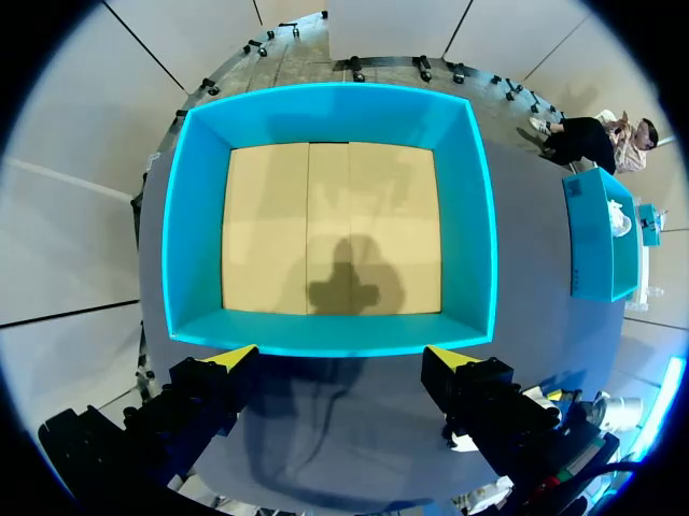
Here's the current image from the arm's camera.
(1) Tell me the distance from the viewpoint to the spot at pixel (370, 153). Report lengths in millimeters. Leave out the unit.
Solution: 338
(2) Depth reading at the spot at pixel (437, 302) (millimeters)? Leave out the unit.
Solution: 340
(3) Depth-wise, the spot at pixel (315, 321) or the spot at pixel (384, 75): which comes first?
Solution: spot at pixel (315, 321)
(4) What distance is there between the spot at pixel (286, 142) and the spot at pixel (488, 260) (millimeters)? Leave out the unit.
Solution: 341
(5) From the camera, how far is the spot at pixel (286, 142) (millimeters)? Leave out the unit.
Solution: 332
